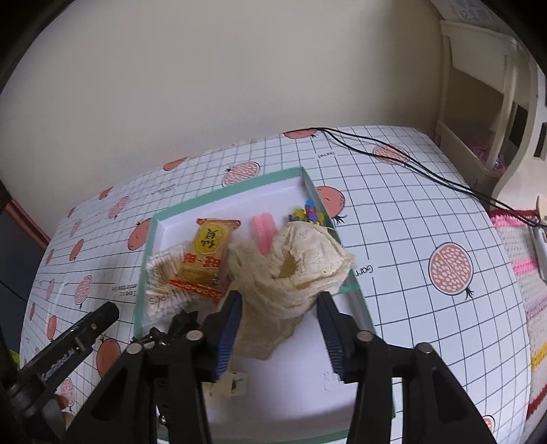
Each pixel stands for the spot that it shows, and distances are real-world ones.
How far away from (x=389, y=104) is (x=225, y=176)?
0.392 metres

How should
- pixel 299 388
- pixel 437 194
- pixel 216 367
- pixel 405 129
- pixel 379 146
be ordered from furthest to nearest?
pixel 405 129
pixel 379 146
pixel 437 194
pixel 299 388
pixel 216 367

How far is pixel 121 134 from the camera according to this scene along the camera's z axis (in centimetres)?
38.2

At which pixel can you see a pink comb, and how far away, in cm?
(263, 229), 22.2 cm

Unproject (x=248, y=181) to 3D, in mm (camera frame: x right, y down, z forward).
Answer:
(-38, -79, 271)

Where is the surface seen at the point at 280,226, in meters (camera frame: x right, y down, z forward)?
(0.004, -0.017, 0.247)

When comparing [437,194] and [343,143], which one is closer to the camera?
[437,194]

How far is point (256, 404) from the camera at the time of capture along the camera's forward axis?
0.467ft

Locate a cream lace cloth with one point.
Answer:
(294, 270)

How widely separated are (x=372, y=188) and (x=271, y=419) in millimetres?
289

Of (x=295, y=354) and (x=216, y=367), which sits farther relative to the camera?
(x=295, y=354)

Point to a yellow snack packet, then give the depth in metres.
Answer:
(205, 260), 0.196 metres

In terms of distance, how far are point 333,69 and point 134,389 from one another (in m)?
0.499

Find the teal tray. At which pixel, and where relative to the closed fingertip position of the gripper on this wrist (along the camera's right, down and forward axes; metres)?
(357, 293), offset (0.066, 0.008, 0.034)

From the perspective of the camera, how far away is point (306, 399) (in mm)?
139

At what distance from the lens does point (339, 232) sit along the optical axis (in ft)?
0.754

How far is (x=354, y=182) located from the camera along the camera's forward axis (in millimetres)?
271

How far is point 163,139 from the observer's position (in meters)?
0.407

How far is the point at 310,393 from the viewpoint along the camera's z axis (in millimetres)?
141

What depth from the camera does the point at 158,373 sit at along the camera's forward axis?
0.062 m

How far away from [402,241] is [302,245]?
0.475 ft
